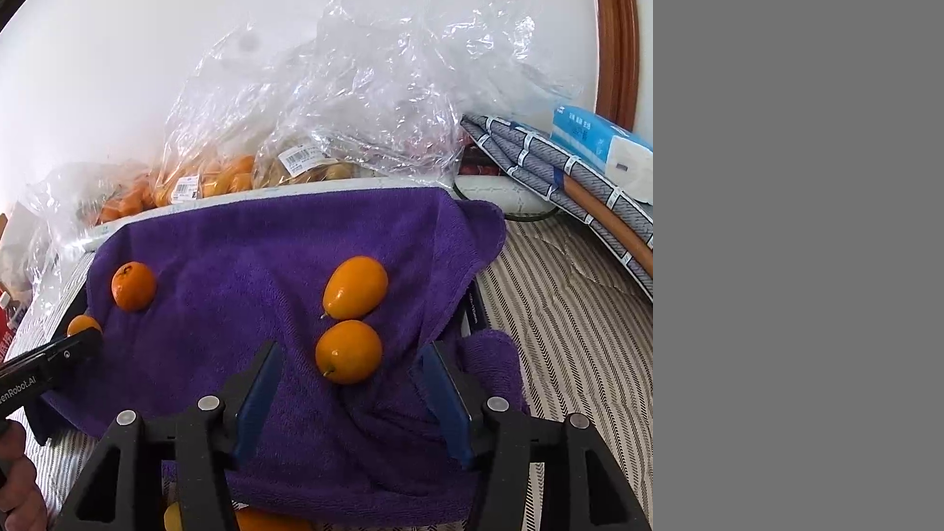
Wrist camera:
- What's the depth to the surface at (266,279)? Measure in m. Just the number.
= 0.209
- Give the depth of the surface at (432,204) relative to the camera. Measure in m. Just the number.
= 0.201
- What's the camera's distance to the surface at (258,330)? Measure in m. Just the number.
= 0.179
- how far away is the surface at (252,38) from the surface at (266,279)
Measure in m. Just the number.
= 0.318
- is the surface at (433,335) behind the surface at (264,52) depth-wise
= No
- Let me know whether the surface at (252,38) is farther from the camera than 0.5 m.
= No
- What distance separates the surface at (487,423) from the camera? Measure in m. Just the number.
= 0.063
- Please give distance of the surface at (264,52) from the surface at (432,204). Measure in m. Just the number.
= 0.292
